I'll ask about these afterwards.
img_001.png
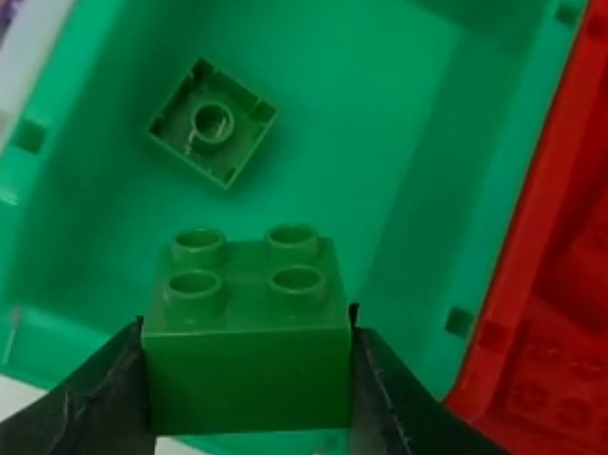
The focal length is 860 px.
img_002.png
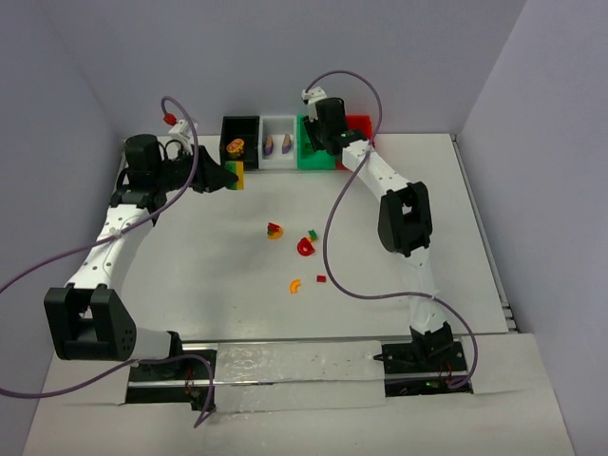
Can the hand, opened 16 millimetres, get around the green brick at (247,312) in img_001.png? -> No.
